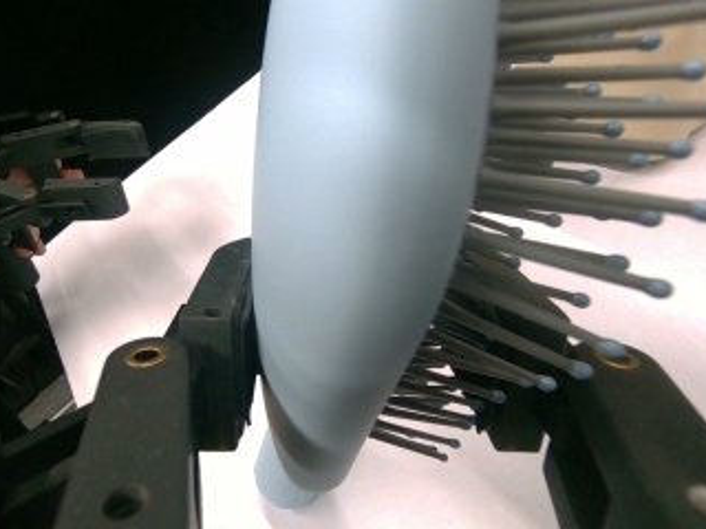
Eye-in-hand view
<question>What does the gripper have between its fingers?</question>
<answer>It has a light blue-grey hairbrush between its fingers.</answer>
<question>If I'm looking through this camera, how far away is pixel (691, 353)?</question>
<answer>About 19.3 cm.</answer>
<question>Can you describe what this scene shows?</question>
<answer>A light blue-grey hairbrush with grey, ball-tipped bristles fills the middle of the view, between the black fingers of a gripper. Behind it is a white surface, with a dark area at the upper left. Another black mechanical part, which looks like a second gripper, is at the left edge.</answer>
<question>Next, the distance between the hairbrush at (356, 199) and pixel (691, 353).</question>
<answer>About 19.7 cm.</answer>
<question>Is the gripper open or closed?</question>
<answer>Partly open, around an object</answer>
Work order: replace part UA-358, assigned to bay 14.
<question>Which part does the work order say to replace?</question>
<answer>UA-358</answer>
